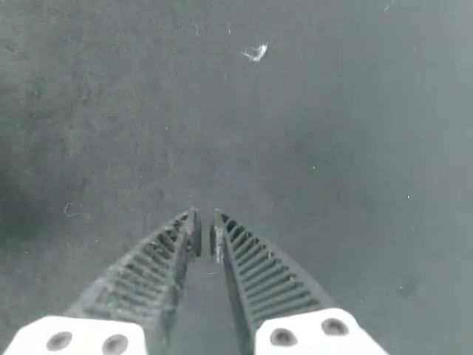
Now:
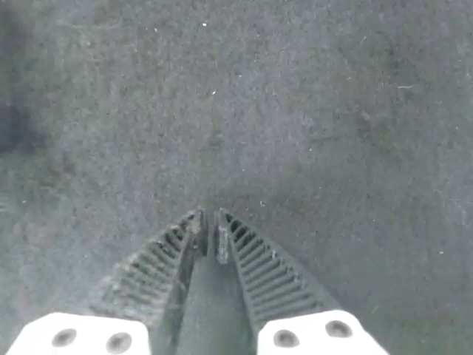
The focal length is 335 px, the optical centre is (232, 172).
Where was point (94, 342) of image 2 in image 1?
on the gripper
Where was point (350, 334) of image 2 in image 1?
on the gripper
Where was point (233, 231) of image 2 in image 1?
moved
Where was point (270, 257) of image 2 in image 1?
moved
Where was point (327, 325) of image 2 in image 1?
on the gripper
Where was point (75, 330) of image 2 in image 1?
on the gripper
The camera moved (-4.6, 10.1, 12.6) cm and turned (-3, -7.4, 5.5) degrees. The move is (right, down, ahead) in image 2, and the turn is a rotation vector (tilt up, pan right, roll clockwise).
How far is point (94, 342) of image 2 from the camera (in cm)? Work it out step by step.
Same point in image 1: it moves with the camera, so can't triangulate
Depth by eye ≈ 7.0 cm
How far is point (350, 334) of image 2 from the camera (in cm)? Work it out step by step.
Same point in image 1: it moves with the camera, so can't triangulate
Depth by eye ≈ 7.6 cm
